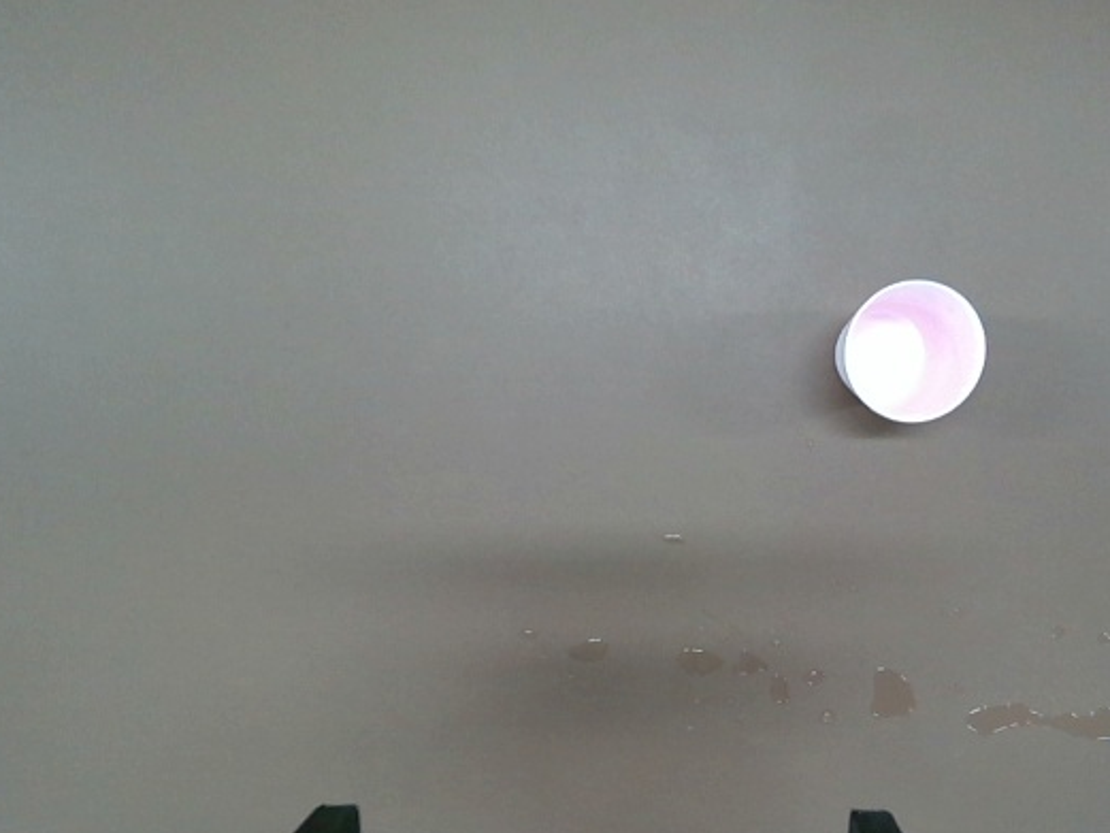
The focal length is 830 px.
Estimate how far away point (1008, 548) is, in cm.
54.9
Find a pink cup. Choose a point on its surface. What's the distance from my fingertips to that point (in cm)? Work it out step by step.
Where the fingertips would meet: pixel (608, 828), depth: about 16.4 cm
Pink cup: pixel (910, 350), depth: about 51.2 cm
Ahead = object depth - fingertip depth = 51.2 - 16.4 = 34.8 cm
Right of the fingertips: about 16.6 cm
Down from the fingertips: about -16.5 cm
Distance = sqrt(ahead^2 + right^2 + down^2) = sqrt(34.8^2 + 16.6^2 + (-16.5)^2) = 41.9 cm
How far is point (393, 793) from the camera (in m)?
0.58
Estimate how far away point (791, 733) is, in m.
0.57
